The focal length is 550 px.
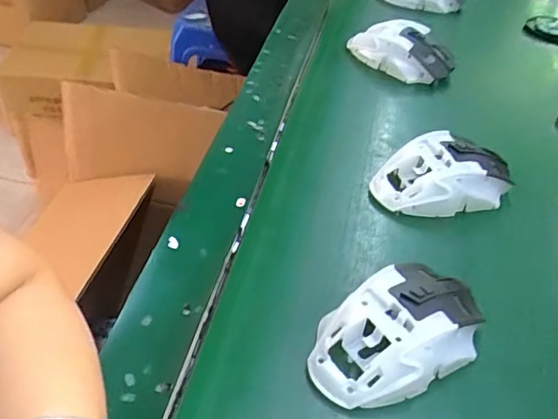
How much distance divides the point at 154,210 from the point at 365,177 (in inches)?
21.01

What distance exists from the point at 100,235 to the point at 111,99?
25.1 centimetres

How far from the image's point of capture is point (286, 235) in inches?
15.97

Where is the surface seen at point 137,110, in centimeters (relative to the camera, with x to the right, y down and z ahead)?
(-21.4, -15.0, 83.2)

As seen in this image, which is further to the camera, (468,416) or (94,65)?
(94,65)

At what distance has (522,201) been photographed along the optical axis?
0.464 metres

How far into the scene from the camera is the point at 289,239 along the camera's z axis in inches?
15.83

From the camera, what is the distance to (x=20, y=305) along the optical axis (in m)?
0.272

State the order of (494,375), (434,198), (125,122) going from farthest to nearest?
(125,122), (434,198), (494,375)

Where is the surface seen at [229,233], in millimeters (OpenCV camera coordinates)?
(-35, 17, 387)

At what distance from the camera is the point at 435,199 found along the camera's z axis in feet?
1.334

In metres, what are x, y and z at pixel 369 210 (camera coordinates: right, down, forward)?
(0.069, 0.001, 0.417)

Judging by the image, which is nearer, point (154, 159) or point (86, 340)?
point (86, 340)

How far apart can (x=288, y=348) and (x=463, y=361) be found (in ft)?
0.337

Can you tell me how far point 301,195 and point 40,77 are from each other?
1352mm

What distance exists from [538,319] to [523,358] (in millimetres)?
38

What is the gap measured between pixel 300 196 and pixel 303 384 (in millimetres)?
166

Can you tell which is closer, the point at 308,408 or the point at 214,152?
the point at 308,408

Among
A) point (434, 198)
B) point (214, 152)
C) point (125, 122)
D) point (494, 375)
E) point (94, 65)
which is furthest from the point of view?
point (94, 65)

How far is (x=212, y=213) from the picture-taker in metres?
0.401

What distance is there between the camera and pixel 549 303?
371 mm

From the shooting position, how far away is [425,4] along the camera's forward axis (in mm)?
697

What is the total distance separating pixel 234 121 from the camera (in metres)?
0.488
